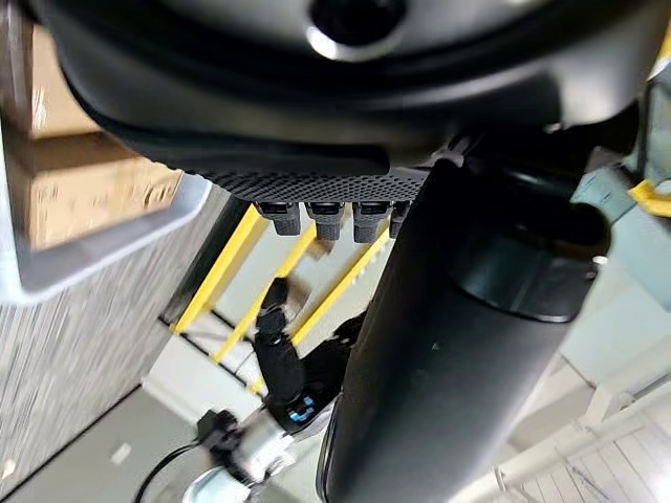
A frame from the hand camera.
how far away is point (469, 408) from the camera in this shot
It's roughly 0.075 m from the lens.
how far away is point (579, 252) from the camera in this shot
It's roughly 0.057 m from the lens.
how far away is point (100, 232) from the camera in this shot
It's roughly 0.561 m from the lens.
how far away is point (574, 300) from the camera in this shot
It's roughly 0.061 m from the lens.
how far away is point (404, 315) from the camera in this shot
It's roughly 0.069 m from the lens.
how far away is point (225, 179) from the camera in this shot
It's roughly 0.082 m from the lens.
